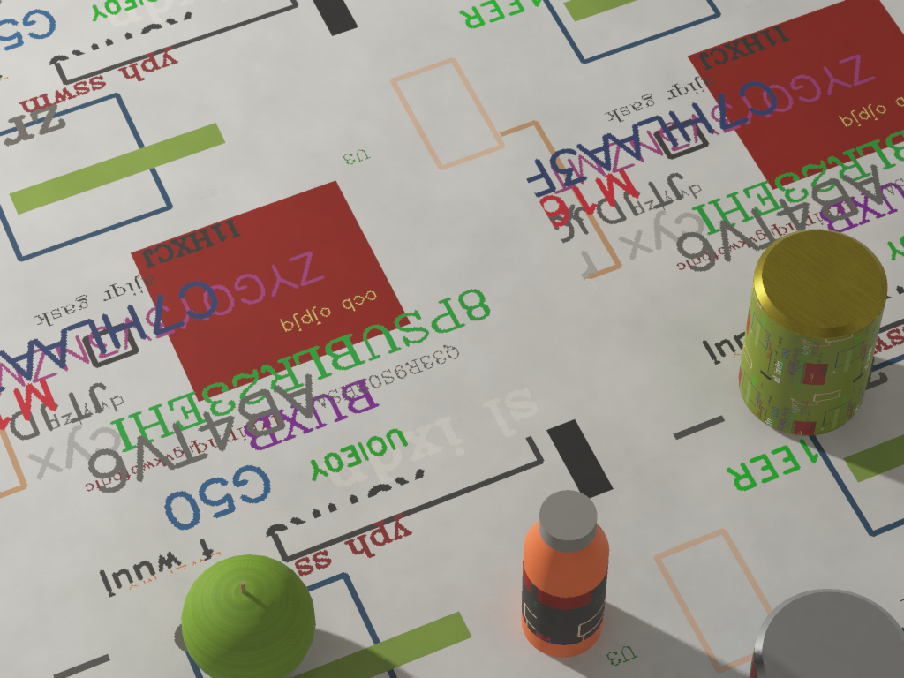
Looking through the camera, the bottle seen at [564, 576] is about 4 ft away.
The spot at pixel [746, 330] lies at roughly 5 ft from the camera.
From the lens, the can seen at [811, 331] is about 5 ft away.
